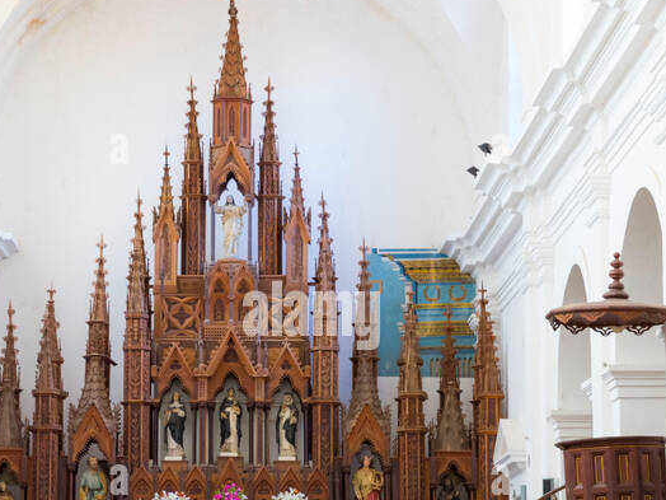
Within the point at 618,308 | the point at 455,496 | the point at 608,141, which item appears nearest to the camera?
the point at 618,308

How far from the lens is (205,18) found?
81.4ft

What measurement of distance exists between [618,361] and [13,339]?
9.90m

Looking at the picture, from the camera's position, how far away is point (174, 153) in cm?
2431

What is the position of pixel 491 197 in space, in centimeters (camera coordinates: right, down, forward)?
(182, -59, 2068)

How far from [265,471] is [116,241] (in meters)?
4.26

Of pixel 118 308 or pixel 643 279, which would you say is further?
pixel 118 308

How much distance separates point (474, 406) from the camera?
2219cm

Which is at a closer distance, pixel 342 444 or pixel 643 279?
pixel 643 279

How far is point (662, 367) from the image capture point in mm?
14674

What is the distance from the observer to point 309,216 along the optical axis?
24.1m

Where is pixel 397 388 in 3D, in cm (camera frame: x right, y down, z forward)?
(82, 178, 2293)

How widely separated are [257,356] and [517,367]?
11.3ft

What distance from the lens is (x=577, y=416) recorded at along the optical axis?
17.7m

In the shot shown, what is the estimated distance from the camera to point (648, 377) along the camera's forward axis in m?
14.7

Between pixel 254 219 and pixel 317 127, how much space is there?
1.95m

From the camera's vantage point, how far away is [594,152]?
53.0 feet

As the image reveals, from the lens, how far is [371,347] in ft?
74.9

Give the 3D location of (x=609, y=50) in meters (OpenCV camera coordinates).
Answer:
(2.32, -1.67, 15.18)

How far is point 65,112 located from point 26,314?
112 inches

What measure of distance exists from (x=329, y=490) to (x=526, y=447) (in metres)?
2.97

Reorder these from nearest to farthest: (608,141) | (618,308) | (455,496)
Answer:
(618,308) → (608,141) → (455,496)

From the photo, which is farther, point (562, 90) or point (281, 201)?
point (281, 201)
